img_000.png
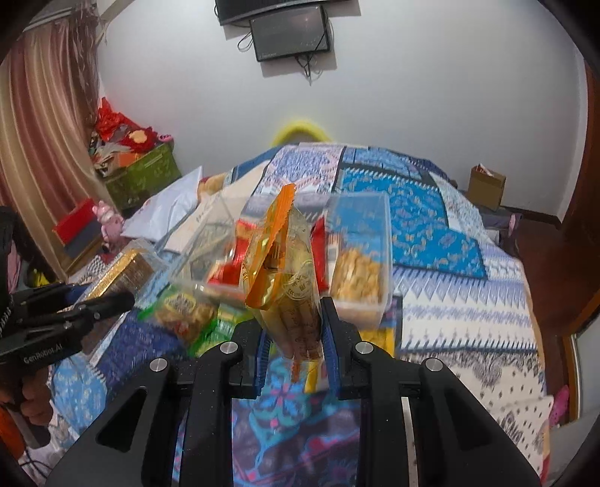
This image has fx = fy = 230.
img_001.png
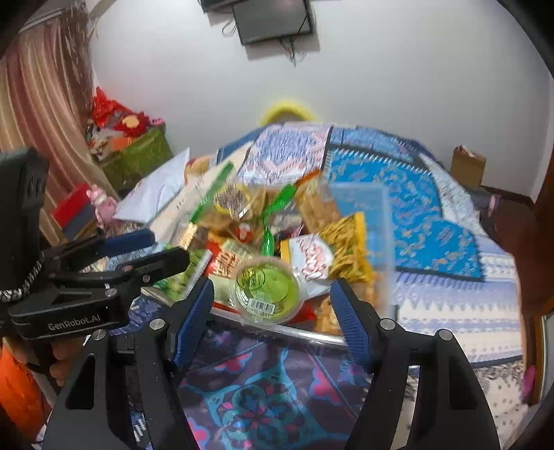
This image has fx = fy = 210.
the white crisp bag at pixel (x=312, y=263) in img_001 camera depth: 16.9 centimetres.
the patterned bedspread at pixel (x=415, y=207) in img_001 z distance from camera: 27.6 centimetres.
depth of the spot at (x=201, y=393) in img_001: 16.1 centimetres.
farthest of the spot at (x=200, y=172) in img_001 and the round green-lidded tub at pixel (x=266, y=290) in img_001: The spot at (x=200, y=172) in img_001.
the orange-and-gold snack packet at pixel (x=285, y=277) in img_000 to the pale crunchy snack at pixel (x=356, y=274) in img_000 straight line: 17.9 centimetres.
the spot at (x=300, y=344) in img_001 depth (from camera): 18.7 centimetres.
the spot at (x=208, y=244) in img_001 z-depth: 20.9 centimetres.
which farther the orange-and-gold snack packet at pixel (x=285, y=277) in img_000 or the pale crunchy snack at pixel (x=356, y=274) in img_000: The pale crunchy snack.
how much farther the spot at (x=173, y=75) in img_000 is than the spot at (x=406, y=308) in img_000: 84.8 centimetres.
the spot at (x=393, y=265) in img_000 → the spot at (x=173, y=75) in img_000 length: 172.3 centimetres.
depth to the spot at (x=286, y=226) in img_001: 22.3 centimetres.
